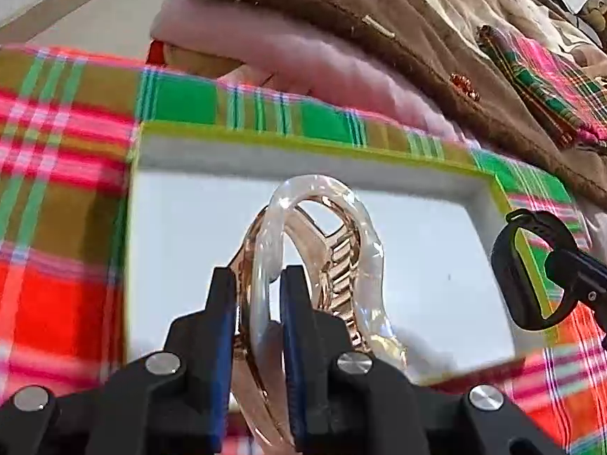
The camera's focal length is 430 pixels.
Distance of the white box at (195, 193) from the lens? 25.5 centimetres.
